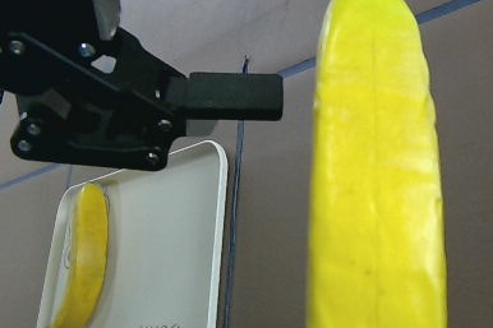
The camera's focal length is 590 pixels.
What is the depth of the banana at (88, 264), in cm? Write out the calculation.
Physical span: about 4.5 cm
Edge pixels: (69, 260), (105, 268)
Apparent span = sqrt((105 - 69)^2 + (268 - 260)^2) = 37 px
Distance from the camera = focal length * physical span / apparent span = 590 * 4.5 / 37 = 71.8 cm
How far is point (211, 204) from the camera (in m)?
0.602
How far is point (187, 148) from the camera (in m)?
0.646
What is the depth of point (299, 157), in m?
0.533
